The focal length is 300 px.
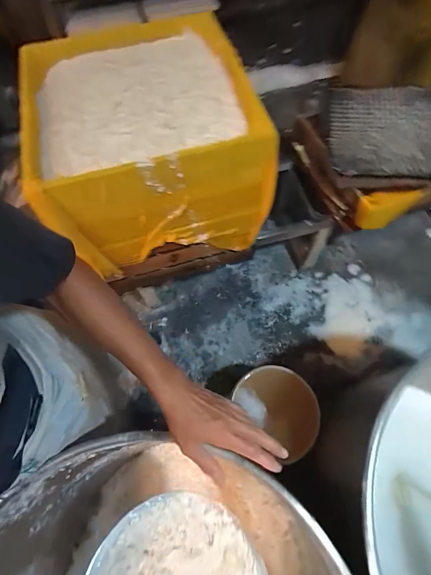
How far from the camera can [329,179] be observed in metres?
1.143

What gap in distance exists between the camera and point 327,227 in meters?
1.236

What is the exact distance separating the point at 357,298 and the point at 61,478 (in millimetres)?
1467

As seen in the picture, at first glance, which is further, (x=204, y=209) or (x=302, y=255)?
(x=302, y=255)

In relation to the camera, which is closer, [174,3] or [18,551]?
[18,551]

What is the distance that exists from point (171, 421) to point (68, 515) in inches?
36.76

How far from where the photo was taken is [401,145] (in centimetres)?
111.1

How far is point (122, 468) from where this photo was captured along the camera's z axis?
1107 millimetres

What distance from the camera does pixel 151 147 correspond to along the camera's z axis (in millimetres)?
723

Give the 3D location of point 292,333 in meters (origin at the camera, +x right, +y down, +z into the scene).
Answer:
(0.378, 0.227, 1.490)

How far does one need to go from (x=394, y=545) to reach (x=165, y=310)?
4.241 feet

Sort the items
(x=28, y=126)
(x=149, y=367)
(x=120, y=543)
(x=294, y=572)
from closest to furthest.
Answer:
(x=149, y=367) → (x=120, y=543) → (x=28, y=126) → (x=294, y=572)

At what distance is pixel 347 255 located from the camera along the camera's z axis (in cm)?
161.7

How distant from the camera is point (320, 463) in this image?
1049mm

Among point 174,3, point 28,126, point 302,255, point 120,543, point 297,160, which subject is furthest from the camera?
point 174,3

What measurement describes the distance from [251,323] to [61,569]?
1.115 metres

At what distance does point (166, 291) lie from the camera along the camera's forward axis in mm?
1592

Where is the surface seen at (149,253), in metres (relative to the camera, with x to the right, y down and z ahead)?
(-0.205, -0.105, 0.933)

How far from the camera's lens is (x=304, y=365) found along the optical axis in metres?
1.400

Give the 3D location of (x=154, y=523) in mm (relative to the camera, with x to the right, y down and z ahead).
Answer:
(-114, 442, 566)

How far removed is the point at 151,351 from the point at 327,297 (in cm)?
132.1

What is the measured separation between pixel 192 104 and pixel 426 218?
5.283ft

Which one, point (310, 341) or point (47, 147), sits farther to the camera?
point (310, 341)
